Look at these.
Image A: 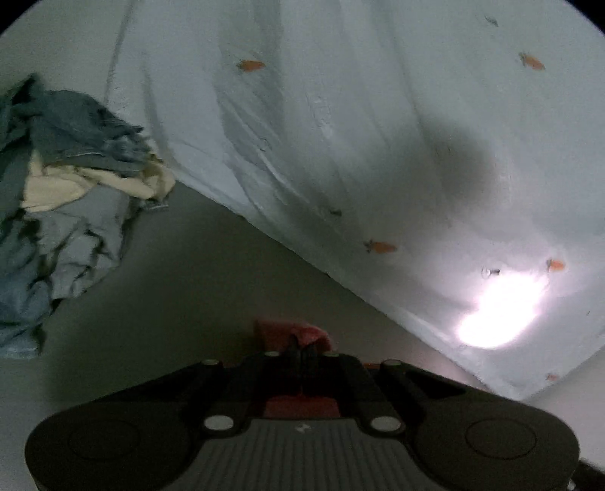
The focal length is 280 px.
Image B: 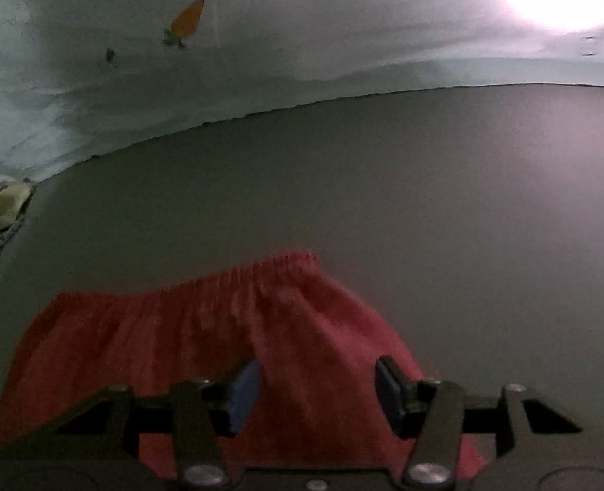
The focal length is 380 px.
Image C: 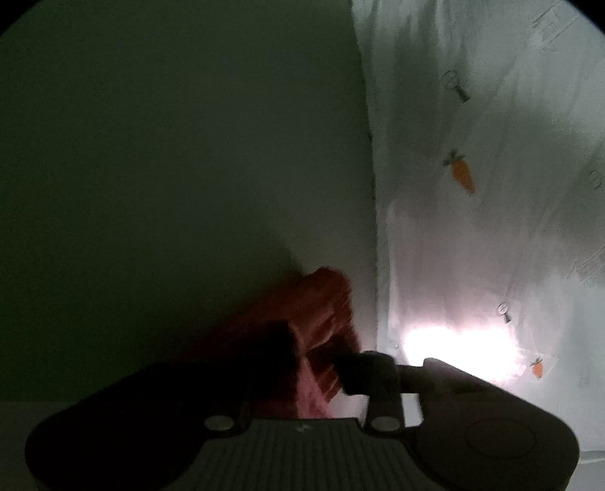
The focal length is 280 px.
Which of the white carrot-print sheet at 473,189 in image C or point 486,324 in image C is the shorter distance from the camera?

the white carrot-print sheet at 473,189 in image C

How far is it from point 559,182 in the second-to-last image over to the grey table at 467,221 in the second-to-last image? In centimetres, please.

approximately 9.6 centimetres

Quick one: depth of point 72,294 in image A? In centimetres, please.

approximately 29.3 centimetres

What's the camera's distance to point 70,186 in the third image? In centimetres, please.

approximately 9.1 centimetres

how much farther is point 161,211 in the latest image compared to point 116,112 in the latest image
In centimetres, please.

approximately 3.9 centimetres

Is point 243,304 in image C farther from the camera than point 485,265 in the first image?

no

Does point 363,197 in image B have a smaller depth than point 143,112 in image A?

yes

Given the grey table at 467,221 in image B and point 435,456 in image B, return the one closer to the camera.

point 435,456 in image B

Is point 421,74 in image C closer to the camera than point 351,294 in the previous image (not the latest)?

no

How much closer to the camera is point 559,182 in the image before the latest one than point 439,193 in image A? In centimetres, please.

25.5 centimetres

